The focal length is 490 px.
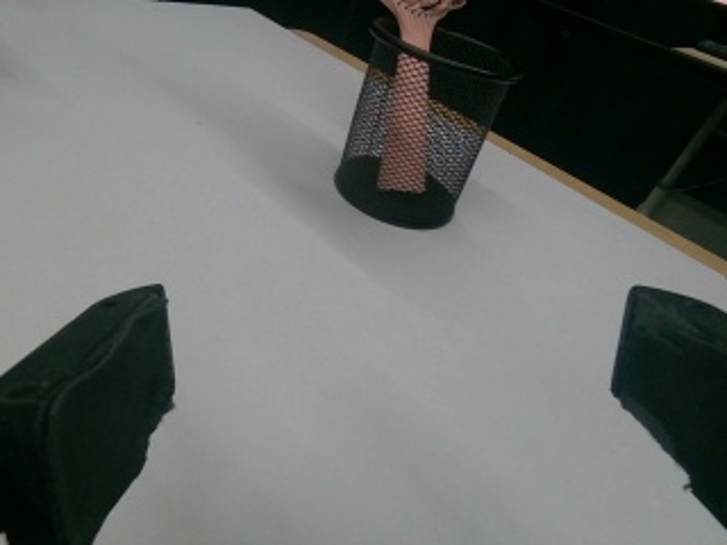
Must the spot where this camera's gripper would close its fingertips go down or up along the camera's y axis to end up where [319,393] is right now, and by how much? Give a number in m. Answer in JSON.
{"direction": "down", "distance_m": 0.037}

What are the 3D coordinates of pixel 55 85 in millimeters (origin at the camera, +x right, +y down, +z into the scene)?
(-202, -123, 316)

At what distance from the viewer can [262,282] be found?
22.3 centimetres

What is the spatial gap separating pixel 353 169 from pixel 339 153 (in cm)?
6.6

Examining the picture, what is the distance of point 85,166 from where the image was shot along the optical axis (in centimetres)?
25.5

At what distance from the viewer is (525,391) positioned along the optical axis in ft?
0.712

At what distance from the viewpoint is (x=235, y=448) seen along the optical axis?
157 mm

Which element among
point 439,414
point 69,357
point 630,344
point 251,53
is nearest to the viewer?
point 69,357

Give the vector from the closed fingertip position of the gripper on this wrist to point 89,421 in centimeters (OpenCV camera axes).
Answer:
(-3.9, 1.0, -5.3)

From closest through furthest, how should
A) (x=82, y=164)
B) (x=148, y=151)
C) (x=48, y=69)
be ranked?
(x=82, y=164) → (x=148, y=151) → (x=48, y=69)

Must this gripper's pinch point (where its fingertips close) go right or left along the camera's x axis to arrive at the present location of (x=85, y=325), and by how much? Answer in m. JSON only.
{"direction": "left", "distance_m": 0.046}

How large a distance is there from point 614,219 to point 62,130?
0.403m

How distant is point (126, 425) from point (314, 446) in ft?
0.346

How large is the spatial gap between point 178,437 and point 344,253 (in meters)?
0.132

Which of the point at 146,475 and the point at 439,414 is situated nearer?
the point at 146,475

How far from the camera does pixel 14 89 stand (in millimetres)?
297

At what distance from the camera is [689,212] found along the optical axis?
1501mm

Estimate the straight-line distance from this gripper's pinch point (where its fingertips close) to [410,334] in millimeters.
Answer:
114

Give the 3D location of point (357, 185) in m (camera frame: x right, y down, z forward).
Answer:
(-0.003, -0.052, 0.297)

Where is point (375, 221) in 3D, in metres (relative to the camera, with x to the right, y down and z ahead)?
(0.007, -0.031, 0.296)

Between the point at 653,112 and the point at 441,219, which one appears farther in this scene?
the point at 653,112

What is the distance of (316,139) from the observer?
36.5 cm

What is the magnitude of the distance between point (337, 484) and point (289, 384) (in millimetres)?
41

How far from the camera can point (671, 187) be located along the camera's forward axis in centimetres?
149.6

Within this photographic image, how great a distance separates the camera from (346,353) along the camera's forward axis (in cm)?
20.4

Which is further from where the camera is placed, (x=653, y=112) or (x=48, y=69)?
(x=653, y=112)

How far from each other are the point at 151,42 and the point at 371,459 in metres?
0.418
